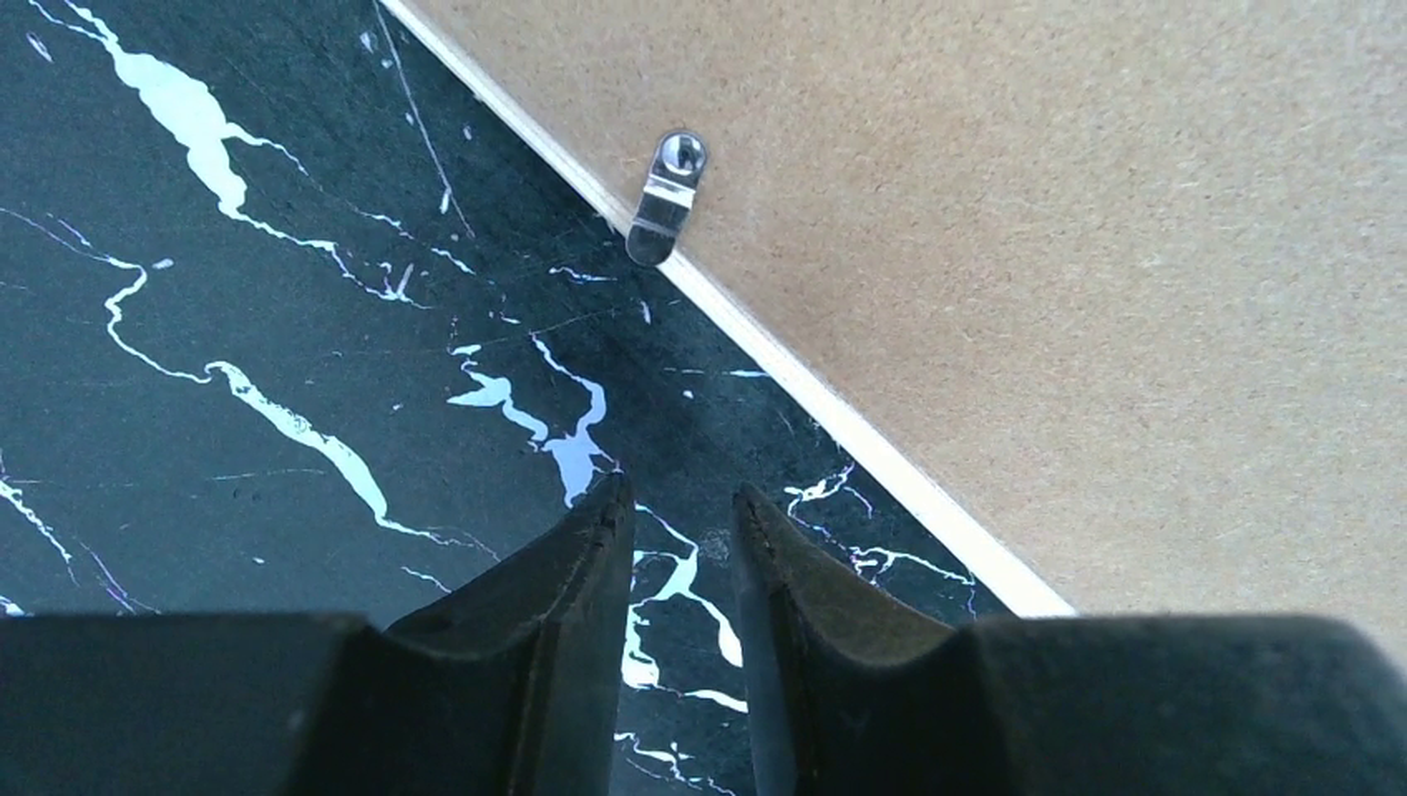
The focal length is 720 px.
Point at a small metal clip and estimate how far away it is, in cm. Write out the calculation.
Location: (681, 156)
Endpoints: (645, 264), (689, 131)
Size in the image = √((689 − 645)² + (264 − 131)²) = 140 px
Physical size ≈ 2.4 cm
Distance from the camera = focal length × physical size ÷ size in the image = 720 × 2.4 ÷ 140 = 12.3 cm
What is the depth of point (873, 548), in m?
0.19
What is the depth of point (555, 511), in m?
0.17
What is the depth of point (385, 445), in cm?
15.7
